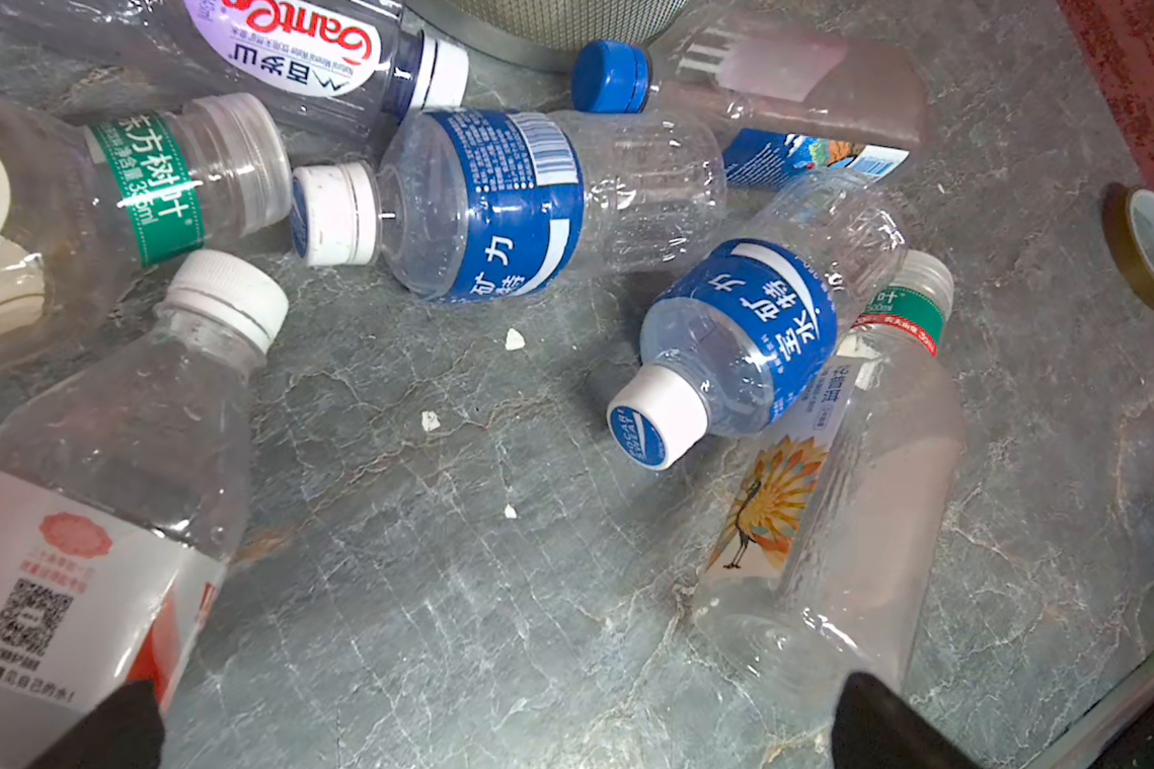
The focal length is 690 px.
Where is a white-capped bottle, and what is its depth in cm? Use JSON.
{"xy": [737, 333], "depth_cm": 24.4}
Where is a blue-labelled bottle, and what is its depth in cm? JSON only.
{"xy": [499, 198], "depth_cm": 21.9}
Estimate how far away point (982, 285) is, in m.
0.42
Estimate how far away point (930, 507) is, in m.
0.26
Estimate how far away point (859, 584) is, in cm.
22.7
